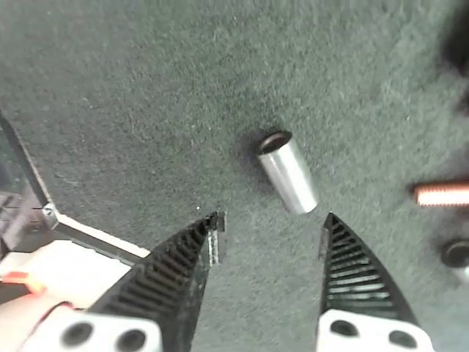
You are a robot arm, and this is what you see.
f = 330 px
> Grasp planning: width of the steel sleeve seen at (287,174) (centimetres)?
1.8
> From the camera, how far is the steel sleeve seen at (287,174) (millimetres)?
153
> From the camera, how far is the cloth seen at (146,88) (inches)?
5.9
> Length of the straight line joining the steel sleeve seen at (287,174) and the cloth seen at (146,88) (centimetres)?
7.4
